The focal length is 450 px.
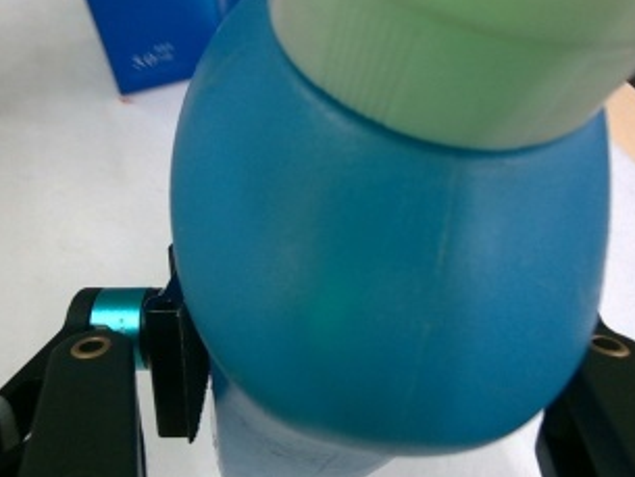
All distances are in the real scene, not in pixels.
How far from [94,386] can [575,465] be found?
6.8 cm

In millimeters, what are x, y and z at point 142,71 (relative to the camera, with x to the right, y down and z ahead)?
(-144, -137, 357)

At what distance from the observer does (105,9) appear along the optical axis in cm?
30.6

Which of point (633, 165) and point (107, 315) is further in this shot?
point (633, 165)

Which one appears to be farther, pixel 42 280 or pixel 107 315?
pixel 42 280

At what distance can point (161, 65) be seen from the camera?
35.9cm

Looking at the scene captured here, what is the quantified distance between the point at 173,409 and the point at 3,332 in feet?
0.792

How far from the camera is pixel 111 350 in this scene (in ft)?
0.221

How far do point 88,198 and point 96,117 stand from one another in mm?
83

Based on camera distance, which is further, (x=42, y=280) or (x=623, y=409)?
(x=42, y=280)

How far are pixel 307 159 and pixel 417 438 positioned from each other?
3.5 centimetres

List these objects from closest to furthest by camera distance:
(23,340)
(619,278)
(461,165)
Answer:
(461,165)
(23,340)
(619,278)

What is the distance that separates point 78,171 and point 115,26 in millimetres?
112

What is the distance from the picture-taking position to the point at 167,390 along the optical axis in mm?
83

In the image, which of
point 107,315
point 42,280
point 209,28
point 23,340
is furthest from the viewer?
point 209,28

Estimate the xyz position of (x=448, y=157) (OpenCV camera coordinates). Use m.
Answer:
(0.013, -0.008, 0.049)

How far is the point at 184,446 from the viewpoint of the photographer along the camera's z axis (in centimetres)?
23.8

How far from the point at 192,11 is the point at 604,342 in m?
0.349

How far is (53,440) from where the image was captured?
49 mm

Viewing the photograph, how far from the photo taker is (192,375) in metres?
0.085

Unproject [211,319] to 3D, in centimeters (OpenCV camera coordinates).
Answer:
(-1.3, 1.0, 5.6)

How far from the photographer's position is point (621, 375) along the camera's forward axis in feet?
0.225

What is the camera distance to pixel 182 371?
8.2 cm
